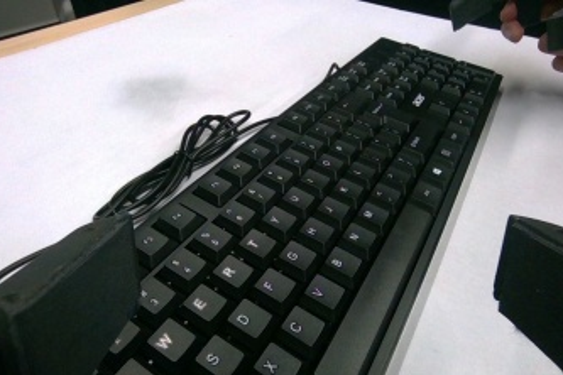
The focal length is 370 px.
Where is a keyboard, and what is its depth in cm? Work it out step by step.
Pixel: (284, 250)
Edge pixels: (177, 194), (418, 288)
Apparent size = sqrt((418 - 177)**2 + (288 - 194)**2) = 259 px
True size ~ 13.0 cm
Depth = focal length * true size / apparent size = 370 * 13.0 / 259 = 18.6 cm
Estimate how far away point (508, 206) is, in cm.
23.7
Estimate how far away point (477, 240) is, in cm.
21.4
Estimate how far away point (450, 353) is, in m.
0.16
